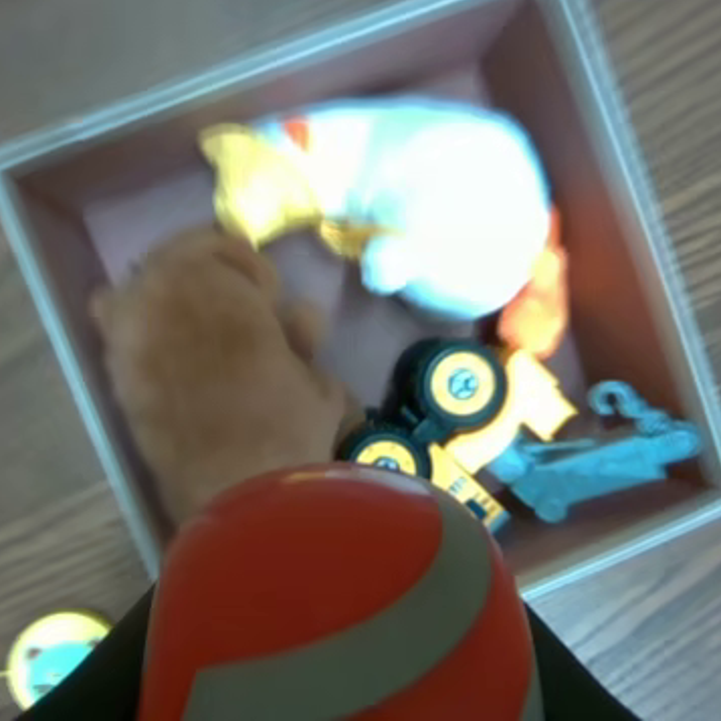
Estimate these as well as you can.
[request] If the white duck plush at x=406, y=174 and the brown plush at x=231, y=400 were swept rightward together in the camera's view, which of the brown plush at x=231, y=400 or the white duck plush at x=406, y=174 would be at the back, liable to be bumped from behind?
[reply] the brown plush
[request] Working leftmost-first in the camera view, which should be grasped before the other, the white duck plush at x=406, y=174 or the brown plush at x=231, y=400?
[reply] the brown plush
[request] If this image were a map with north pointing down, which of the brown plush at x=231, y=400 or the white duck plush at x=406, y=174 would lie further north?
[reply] the brown plush
